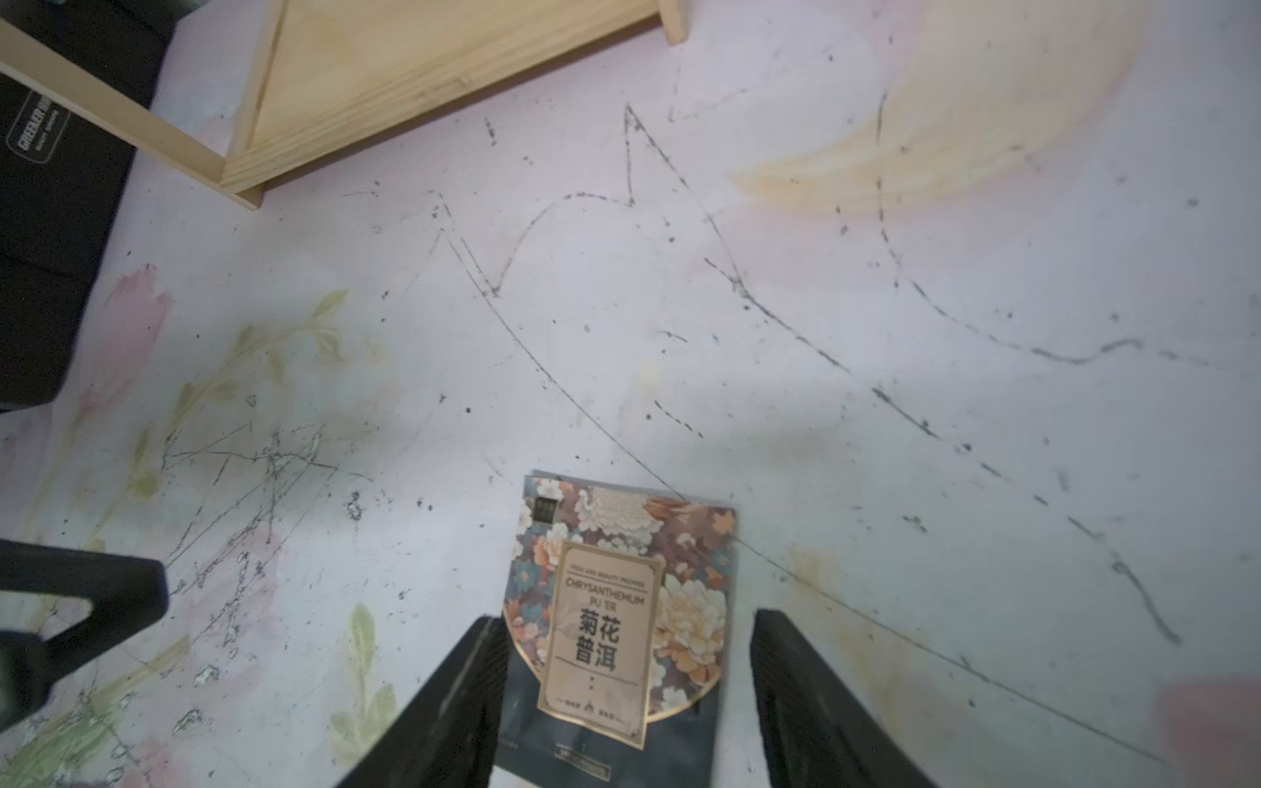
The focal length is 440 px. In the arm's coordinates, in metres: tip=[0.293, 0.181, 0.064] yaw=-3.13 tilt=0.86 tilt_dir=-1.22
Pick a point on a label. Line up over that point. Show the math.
Label: at (593, 691)
Going straight down, the gripper lands at: (682, 610)
Gap right in the picture ≈ -0.031 m
Gap up in the picture ≈ -0.024 m
Picture right, in the arm's axes = (cos(yaw), sin(yaw)) = (cos(-3.13), sin(-3.13)) = (-1.000, -0.012)
Picture up, in the arm's axes = (-sin(yaw), cos(yaw)) = (0.012, -1.000)
Move = gap right × picture right + gap up × picture up = -0.031 × (-1.000, -0.012) + (-0.024) × (0.012, -1.000) = (0.031, 0.024) m
Target = tip + move = (0.293, 0.181) + (0.031, 0.024) = (0.324, 0.205) m
Distance to move = √(0.031² + 0.024²) = 0.039 m
Lined up to begin with (within 0.02 m)? 0.039 ≥ 0.02, so no
